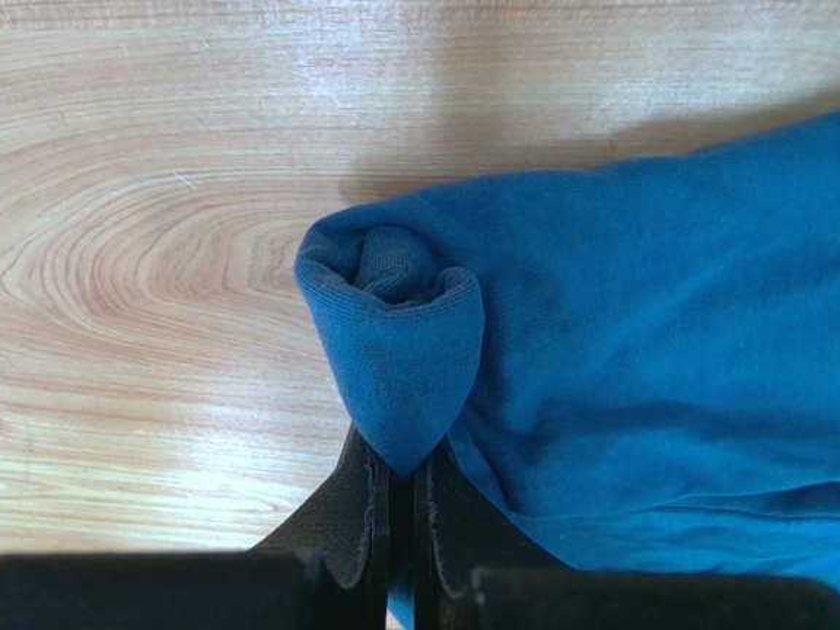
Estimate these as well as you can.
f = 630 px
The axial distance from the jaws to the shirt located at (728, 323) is 1.4 cm.
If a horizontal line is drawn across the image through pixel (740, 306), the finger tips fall below it.
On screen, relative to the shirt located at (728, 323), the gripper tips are lower.
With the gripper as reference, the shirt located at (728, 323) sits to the right.
